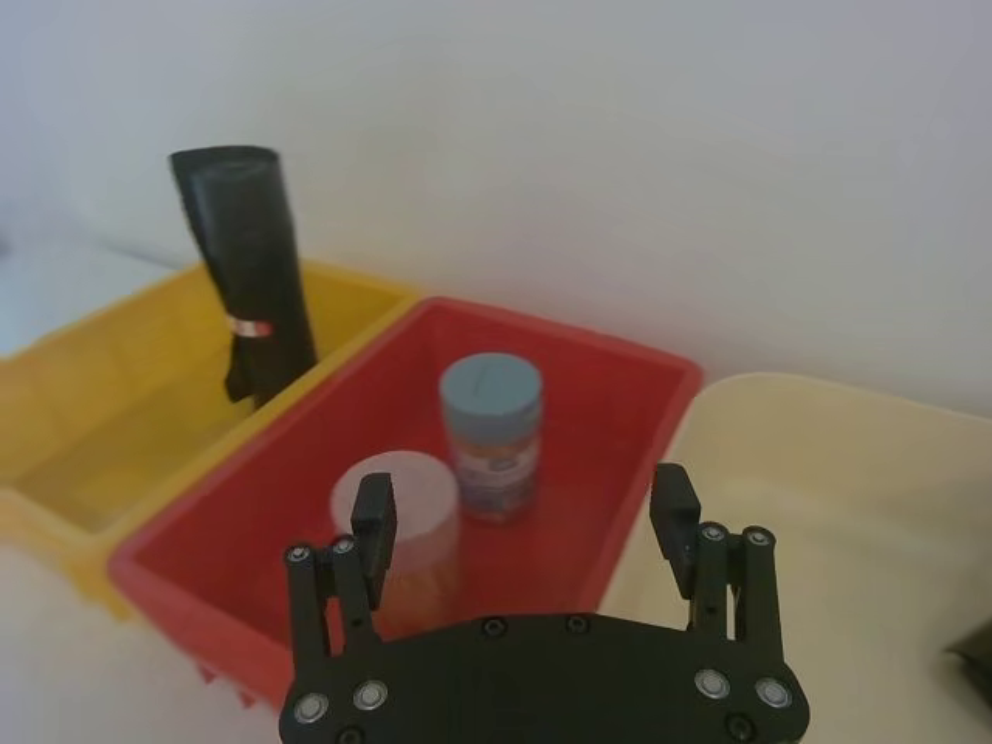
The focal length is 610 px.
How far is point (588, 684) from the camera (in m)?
0.103
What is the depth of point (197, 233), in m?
0.311
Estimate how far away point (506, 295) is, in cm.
41.8
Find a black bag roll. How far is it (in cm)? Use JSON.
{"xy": [233, 192], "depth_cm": 29.3}
